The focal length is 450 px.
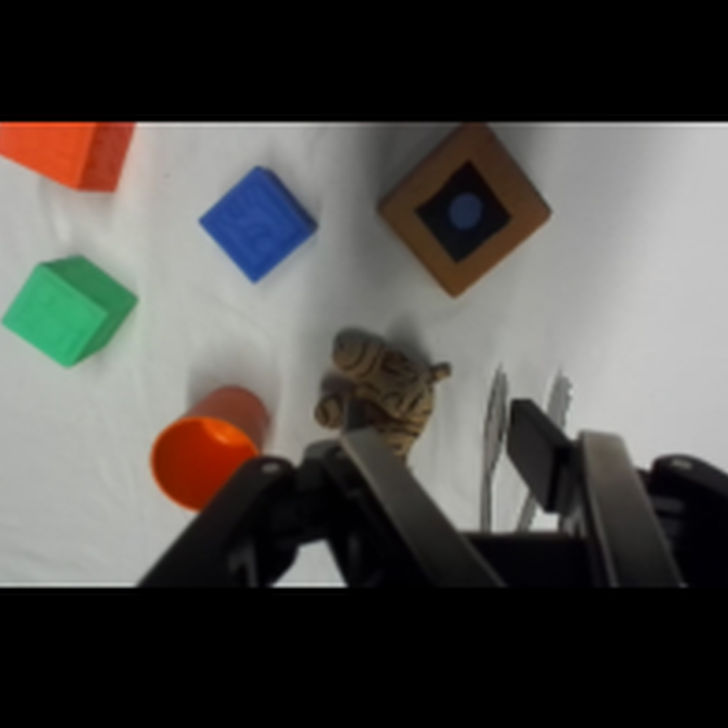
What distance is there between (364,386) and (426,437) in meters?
0.084

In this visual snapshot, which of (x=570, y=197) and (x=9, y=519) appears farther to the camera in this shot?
(x=9, y=519)

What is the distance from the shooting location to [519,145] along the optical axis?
336mm

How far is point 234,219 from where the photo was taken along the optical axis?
30.1cm

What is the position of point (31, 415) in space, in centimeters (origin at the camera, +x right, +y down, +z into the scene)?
(-30.0, 4.7, 39.5)

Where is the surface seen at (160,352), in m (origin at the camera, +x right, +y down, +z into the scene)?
(-0.175, -0.010, 0.380)

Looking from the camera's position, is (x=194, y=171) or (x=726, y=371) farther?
(x=726, y=371)

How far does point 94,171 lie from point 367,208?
194mm

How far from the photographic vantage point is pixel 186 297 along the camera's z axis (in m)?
0.366

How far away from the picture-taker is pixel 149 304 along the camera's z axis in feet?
1.204

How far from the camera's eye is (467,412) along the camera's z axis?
0.403 meters

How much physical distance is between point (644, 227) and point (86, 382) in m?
0.482

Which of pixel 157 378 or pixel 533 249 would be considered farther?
pixel 157 378

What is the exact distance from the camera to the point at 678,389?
402mm

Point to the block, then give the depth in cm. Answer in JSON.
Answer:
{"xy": [467, 208], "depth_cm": 31.5}

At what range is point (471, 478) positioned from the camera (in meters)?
0.425

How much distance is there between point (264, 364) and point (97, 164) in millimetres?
188

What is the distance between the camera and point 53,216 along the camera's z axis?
34.3cm
